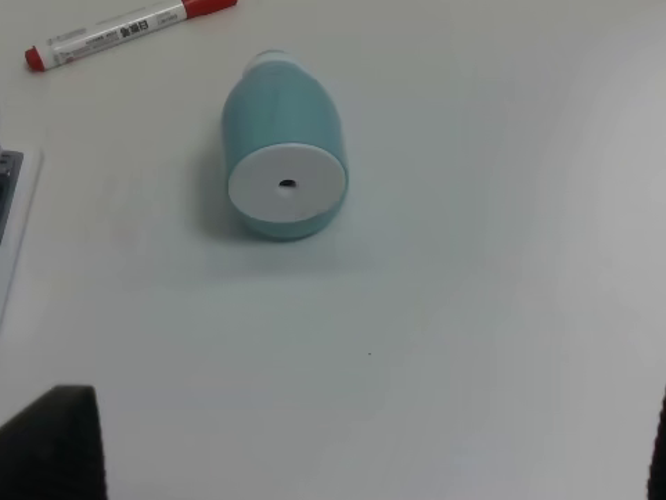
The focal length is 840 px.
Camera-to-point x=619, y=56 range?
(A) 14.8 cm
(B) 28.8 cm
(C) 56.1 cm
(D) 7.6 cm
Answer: (C) 56.1 cm
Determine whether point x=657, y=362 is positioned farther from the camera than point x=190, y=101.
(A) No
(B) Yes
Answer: (A) No
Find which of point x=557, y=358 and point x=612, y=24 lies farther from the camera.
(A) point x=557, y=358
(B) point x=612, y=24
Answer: (B) point x=612, y=24
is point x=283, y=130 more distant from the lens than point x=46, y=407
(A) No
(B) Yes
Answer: (B) Yes
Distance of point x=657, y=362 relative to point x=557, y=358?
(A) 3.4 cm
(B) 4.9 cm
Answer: (B) 4.9 cm
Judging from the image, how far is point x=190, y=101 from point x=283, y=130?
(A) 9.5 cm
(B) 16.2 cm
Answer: (B) 16.2 cm
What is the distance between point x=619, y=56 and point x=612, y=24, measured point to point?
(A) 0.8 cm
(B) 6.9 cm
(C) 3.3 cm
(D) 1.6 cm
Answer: (C) 3.3 cm
